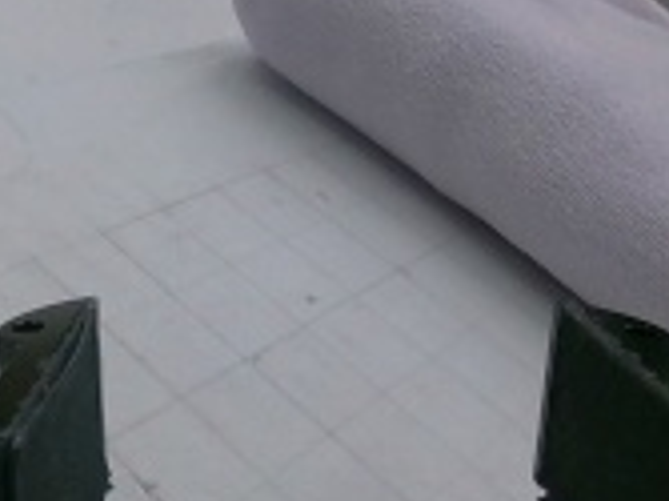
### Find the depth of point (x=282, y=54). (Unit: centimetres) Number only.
26.6

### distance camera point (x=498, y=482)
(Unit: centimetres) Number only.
18.0

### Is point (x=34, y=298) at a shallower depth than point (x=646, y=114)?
yes

